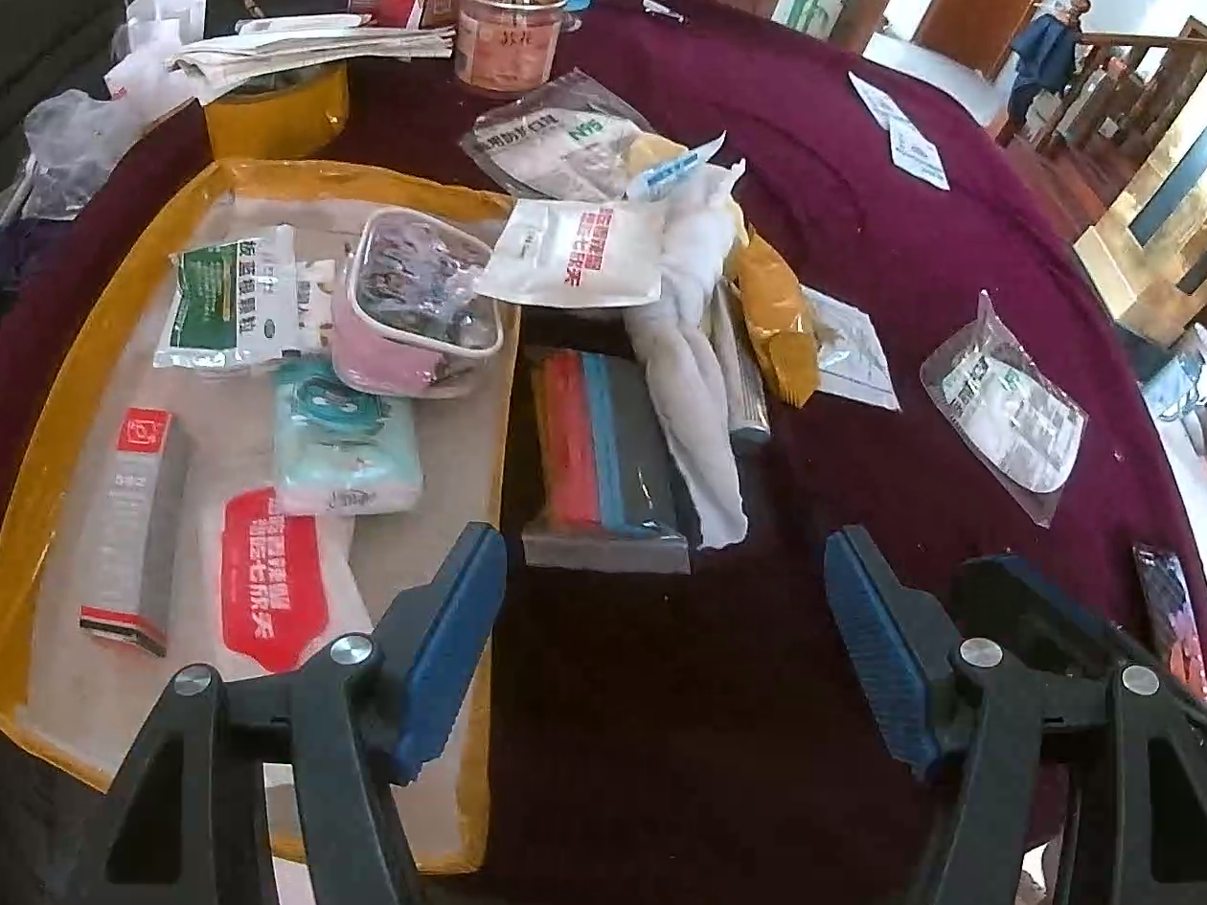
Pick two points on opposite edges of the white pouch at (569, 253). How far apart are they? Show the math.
Real size ≈ 7.7 cm
Edge pixels: (491, 252), (659, 256)
Size in the image = √((659 - 491)² + (256 - 252)²) = 168 px
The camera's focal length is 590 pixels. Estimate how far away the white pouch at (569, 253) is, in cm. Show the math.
Distance from the camera = focal length · real size / size in the image = 590 · 7.7 / 168 = 27.0 cm
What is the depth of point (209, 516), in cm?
16.8
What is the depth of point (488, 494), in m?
0.196
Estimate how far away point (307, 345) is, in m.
0.215
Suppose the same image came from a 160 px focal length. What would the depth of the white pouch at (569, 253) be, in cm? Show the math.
Distance from the camera = focal length · real size / size in the image = 160 · 7.7 / 168 = 7.3 cm
